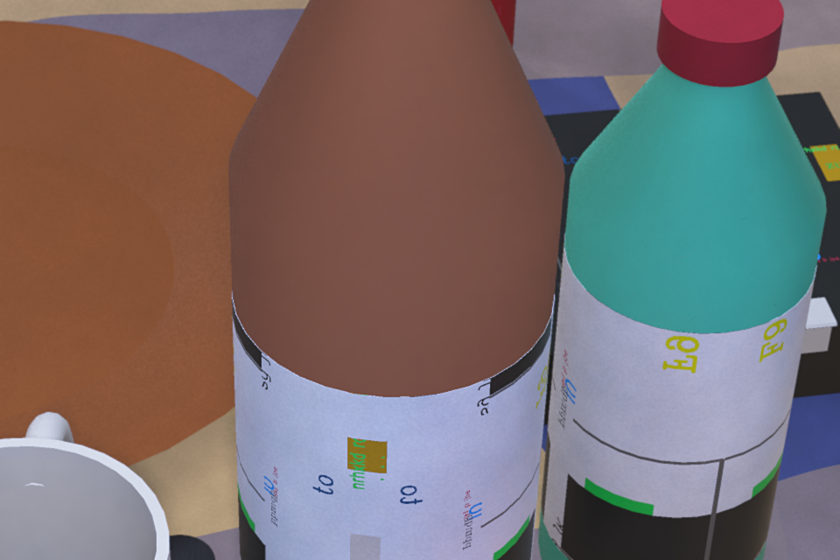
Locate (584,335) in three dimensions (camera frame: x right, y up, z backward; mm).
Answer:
(44, -15, -614)

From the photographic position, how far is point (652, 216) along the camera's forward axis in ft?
1.907

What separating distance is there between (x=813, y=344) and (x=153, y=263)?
0.220m

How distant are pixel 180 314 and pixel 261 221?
0.838 ft

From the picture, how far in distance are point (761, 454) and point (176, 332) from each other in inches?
8.23

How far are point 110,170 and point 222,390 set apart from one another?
0.137 m

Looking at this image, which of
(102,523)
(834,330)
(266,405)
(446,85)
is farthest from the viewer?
(834,330)

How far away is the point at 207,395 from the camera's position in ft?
2.328

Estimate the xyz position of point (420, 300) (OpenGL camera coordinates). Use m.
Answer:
(0.000, -0.004, -0.501)

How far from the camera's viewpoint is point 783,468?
718 millimetres

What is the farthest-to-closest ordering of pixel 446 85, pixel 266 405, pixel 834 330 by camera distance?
pixel 834 330, pixel 266 405, pixel 446 85

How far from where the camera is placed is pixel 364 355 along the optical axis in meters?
0.511

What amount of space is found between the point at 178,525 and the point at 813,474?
0.641 feet

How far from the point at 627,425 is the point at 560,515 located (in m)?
0.053

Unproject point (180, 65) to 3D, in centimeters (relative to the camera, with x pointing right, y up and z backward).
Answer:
(-8.6, 7.8, -83.8)

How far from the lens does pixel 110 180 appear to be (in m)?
0.812

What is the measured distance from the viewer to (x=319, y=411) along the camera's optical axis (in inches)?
20.73

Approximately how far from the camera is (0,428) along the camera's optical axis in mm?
713

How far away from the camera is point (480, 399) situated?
527mm

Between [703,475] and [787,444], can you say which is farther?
[787,444]

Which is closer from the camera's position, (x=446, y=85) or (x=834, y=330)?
(x=446, y=85)

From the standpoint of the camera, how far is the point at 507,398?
0.534m
